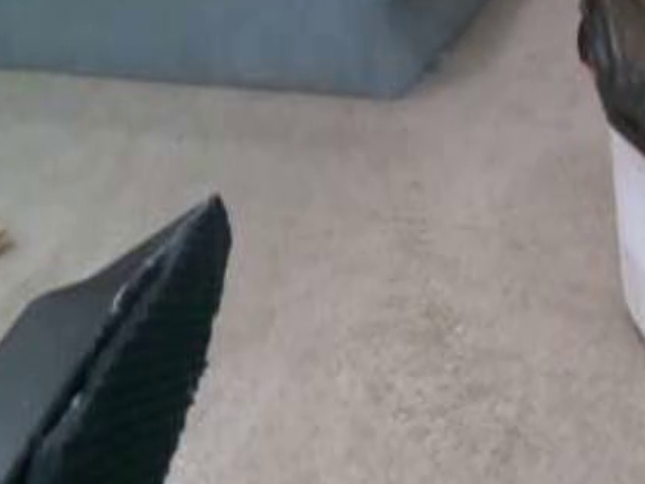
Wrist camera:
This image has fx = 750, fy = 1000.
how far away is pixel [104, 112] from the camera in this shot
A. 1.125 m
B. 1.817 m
A. 1.125 m
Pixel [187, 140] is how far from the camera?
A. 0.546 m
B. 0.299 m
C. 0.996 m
C. 0.996 m
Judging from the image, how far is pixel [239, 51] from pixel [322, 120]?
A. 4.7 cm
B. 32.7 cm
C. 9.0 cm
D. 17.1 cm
D. 17.1 cm
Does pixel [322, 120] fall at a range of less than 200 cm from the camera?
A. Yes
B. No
A. Yes
